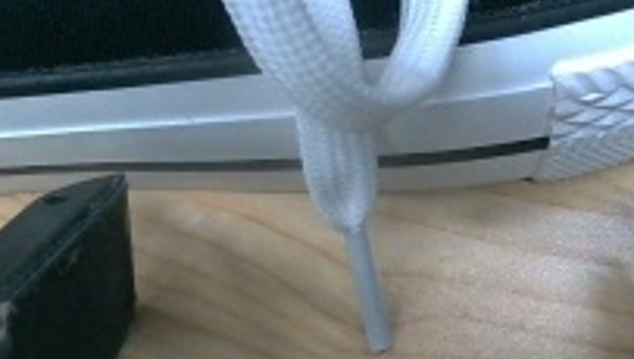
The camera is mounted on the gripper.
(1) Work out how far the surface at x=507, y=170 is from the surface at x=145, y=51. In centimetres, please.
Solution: 5.5 centimetres.
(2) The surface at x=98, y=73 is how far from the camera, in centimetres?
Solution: 8.5 centimetres.
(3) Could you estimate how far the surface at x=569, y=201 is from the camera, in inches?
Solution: 4.4 inches.
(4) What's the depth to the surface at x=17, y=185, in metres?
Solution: 0.109 metres.
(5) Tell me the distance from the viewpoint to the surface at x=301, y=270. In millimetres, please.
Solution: 106 millimetres.
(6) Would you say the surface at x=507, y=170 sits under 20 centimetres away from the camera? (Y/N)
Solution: Y.
